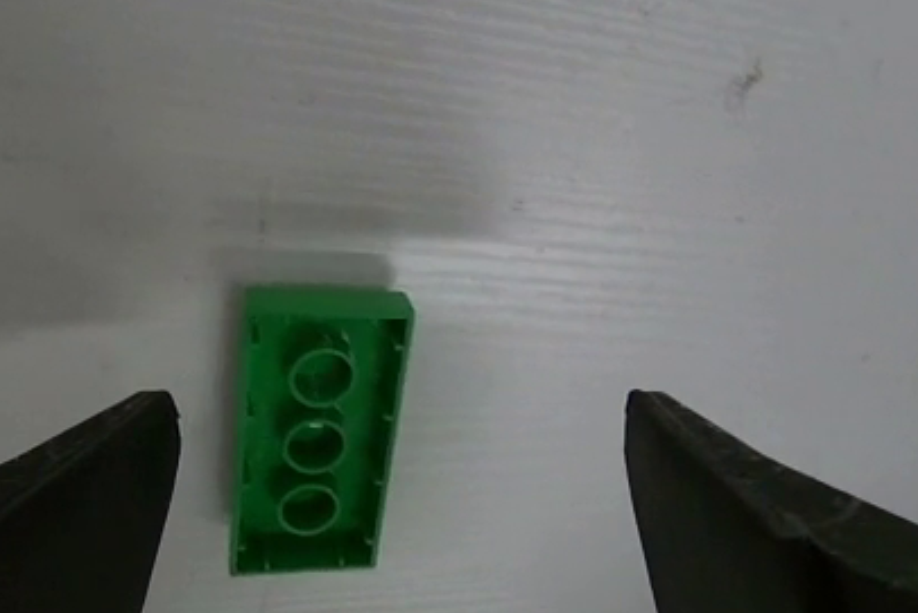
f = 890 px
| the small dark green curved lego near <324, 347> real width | 3.1 centimeters |
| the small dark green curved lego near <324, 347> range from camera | 16.5 centimeters |
